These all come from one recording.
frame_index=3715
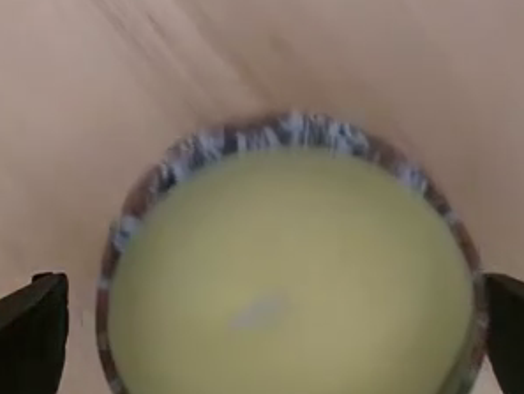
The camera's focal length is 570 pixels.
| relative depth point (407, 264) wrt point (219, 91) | -2.6 cm. |
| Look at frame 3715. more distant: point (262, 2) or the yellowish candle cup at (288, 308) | Point (262, 2). |
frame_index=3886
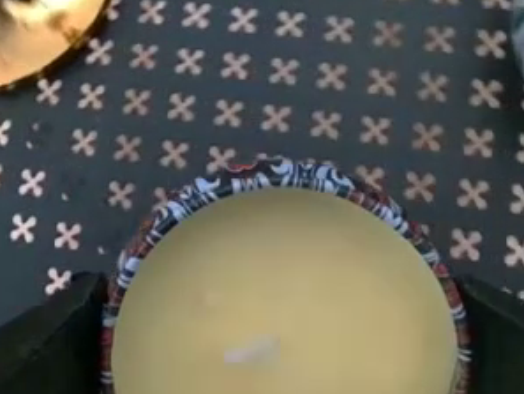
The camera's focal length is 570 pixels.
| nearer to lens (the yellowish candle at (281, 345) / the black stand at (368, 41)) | The yellowish candle. |
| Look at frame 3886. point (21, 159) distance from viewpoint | 13.7 cm. |
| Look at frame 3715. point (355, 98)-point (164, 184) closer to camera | Point (164, 184). |
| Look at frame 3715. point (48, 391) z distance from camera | 9.3 cm. |
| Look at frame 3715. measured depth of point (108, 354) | 8.4 cm. |
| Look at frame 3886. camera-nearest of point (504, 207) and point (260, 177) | Point (260, 177). |
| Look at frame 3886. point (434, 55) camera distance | 13.2 cm. |
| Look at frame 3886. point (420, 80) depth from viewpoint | 13.2 cm. |
